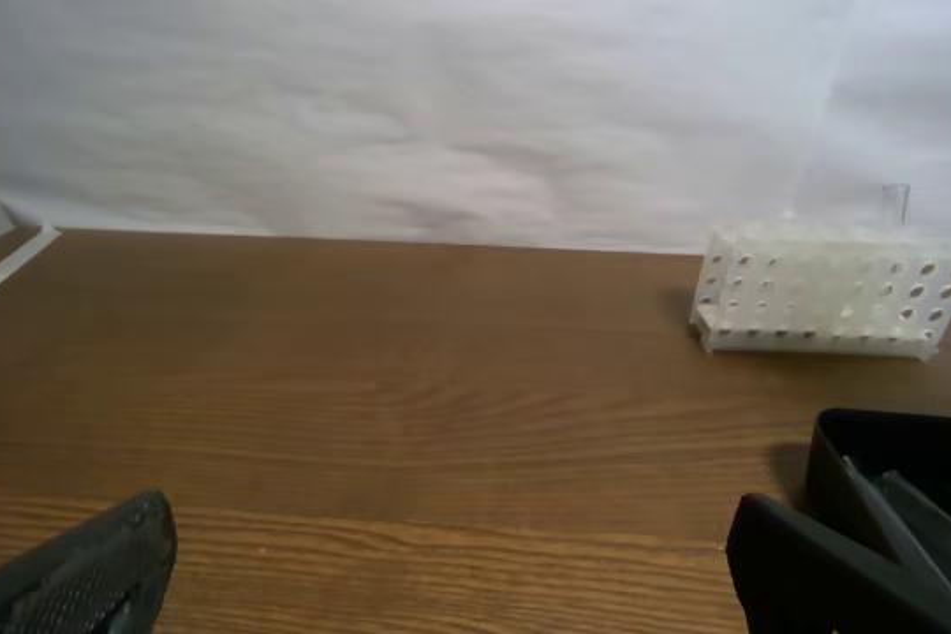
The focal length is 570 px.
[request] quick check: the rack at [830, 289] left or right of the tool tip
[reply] right
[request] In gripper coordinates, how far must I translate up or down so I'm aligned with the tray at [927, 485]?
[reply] down: 16.1 centimeters
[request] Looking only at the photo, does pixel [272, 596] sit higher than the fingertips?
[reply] no
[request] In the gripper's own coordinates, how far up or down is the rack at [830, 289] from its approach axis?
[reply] down: 9.7 centimeters
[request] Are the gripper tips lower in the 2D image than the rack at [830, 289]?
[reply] yes
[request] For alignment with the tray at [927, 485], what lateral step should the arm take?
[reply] right: 27.6 centimeters
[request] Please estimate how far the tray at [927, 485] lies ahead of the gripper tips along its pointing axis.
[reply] 19.1 centimeters
